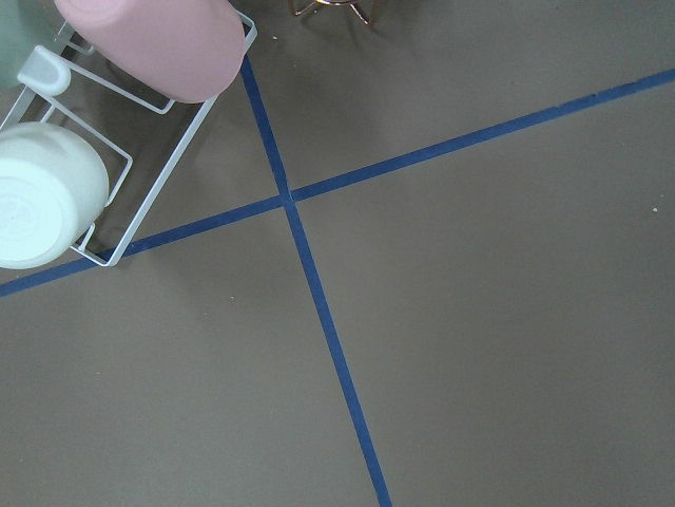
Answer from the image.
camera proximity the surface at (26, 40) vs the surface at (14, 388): surface at (26, 40)
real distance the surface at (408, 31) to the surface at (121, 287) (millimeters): 312
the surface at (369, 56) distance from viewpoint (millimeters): 397
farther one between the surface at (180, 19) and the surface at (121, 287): surface at (121, 287)
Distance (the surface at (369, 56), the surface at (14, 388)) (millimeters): 396
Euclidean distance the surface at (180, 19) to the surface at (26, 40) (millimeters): 118
